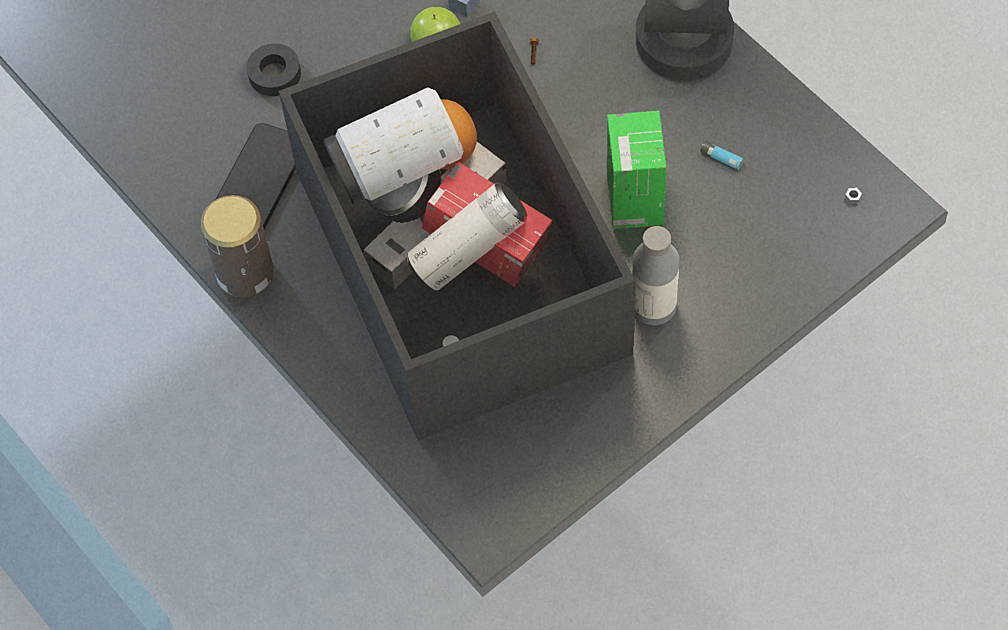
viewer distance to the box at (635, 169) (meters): 2.47
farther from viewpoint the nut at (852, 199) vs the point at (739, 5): point at (739, 5)
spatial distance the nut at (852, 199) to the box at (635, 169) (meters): 0.28
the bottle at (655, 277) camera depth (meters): 2.42
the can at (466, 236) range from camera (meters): 2.42
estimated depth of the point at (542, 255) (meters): 2.56
